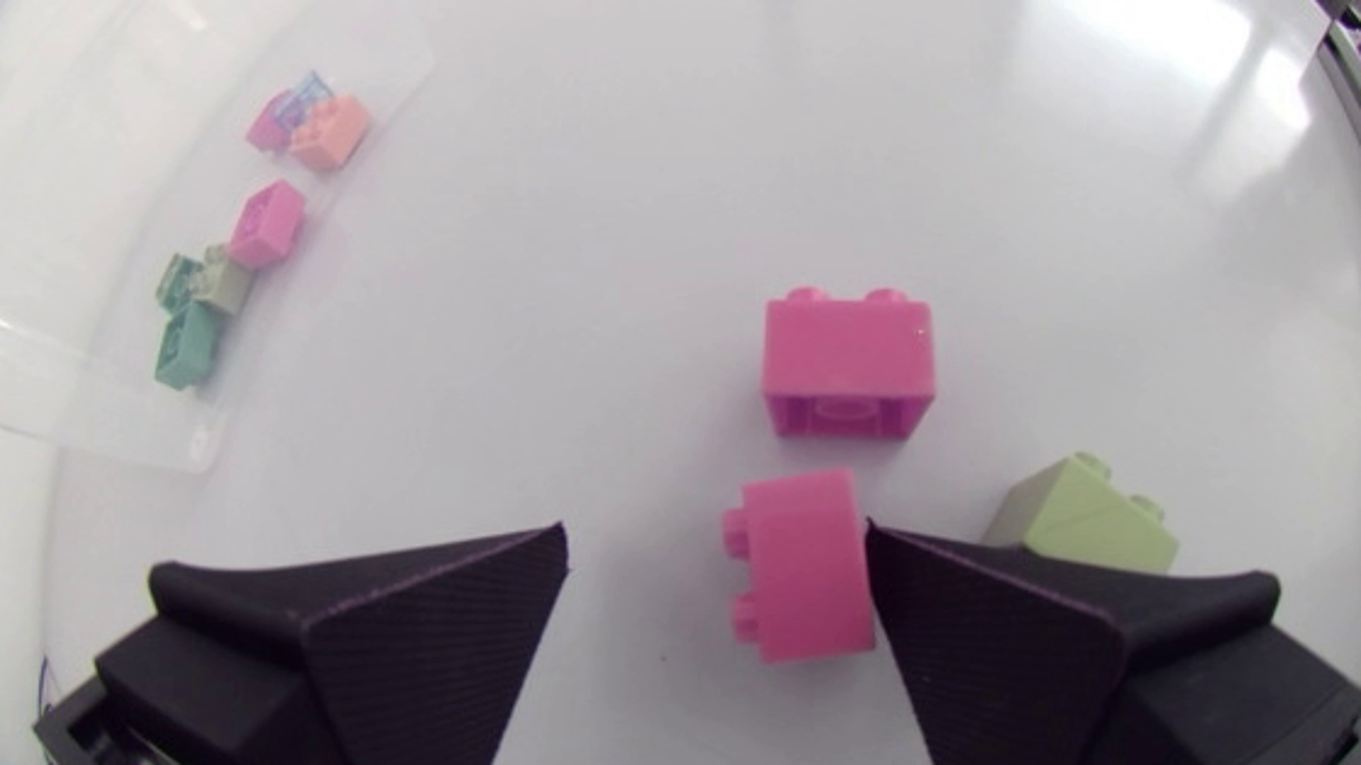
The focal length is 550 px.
Checking: how far is the lime-green plastic brick @ [1068, 518] from my camera right now?
A) 0.080 m
B) 0.152 m
Answer:
A
What's the camera's distance to the pink brick @ [793, 530]?
A) 0.050 m
B) 0.090 m
Answer:
B
Before I do anything, I need to know how wide the pink brick @ [793, 530] is.
Answer:
0.019 m
